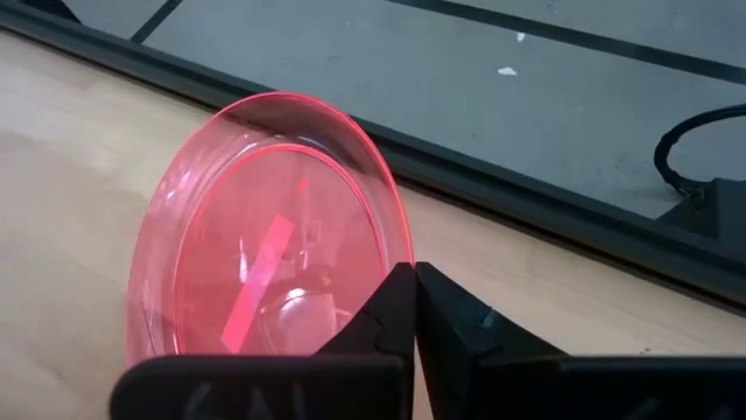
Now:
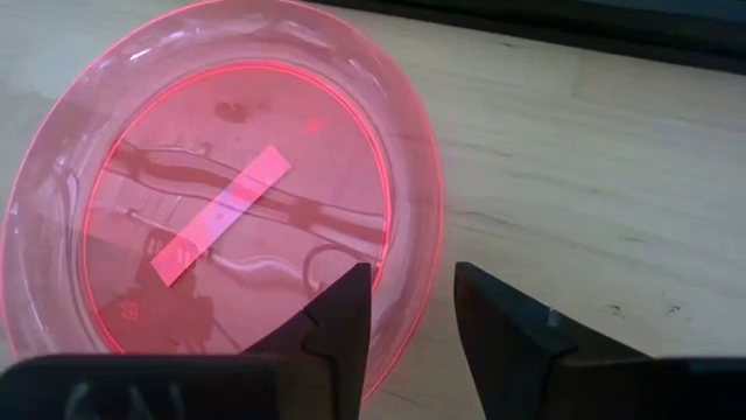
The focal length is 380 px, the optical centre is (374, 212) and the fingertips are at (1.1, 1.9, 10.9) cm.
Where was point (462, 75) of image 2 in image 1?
[452, 239]
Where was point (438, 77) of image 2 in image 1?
[436, 238]
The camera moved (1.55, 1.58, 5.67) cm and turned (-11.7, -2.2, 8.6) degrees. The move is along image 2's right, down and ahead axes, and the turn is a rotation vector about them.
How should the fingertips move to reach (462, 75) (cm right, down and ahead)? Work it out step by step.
Match in image 1: (452, 239)
Lens distortion: small
Corrected for the turn = (452, 239) rotated by (11.7, 2.2, -8.6) degrees = (465, 148)
Shift in y = 148 - 75 = 73 px
Pixels from centre = 148 - 212 = -64 px
Depth = (focal length * move down - pixels from centre * move ahead) / shift = (380 * 1.58 - (-64) * 5.67) / 73 = (600.4 - (-362.88)) / 73 = 963.28 / 73 = 13.2 cm
Right of the camera = (x - centre x) * depth / focal length = (462 - 374) * 13.2 / 380 = 3.1 cm
Down from the camera = (y - centre y) * depth / focal length = (75 - 212) * 13.2 / 380 = -4.8 cm
Offset = (right, down, depth) - fingertips = (3.1, -4.8, 13.2) - (1.1, 1.9, 10.9) = (2.0, -6.7, 2.3) cm
Would closing now pinch that exact spot? no
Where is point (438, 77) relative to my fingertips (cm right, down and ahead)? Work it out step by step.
Match in image 1: (436, 238)
Lens distortion: small
Corrected for the turn = (436, 238) rotated by (11.7, 2.2, -8.6) degrees = (449, 149)
Shift in y = 149 - 77 = 72 px
Pixels from centre = 149 - 212 = -63 px
Depth = (focal length * move down - pixels from centre * move ahead) / shift = (380 * 1.58 - (-63) * 5.67) / 72 = (600.4 - (-357.21)) / 72 = 957.61 / 72 = 13.3 cm
Right of the camera = (x - centre x) * depth / focal length = (438 - 374) * 13.3 / 380 = 2.2 cm
Down from the camera = (y - centre y) * depth / focal length = (77 - 212) * 13.3 / 380 = -4.7 cm
Offset = (right, down, depth) - fingertips = (2.2, -4.7, 13.3) - (1.1, 1.9, 10.9) = (1.1, -6.6, 2.4) cm
Would closing now pinch that exact spot? no
